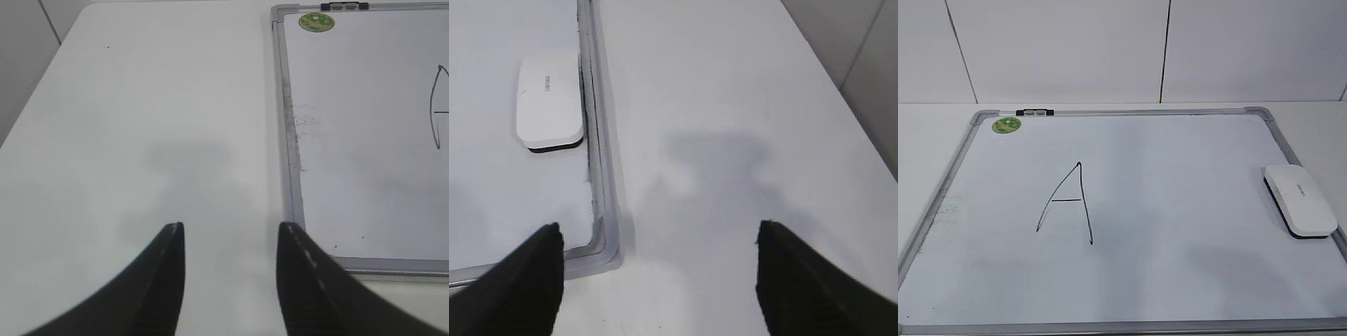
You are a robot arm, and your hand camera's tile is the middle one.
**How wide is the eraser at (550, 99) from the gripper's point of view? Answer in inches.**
2.5

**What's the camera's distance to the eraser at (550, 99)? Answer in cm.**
38.5

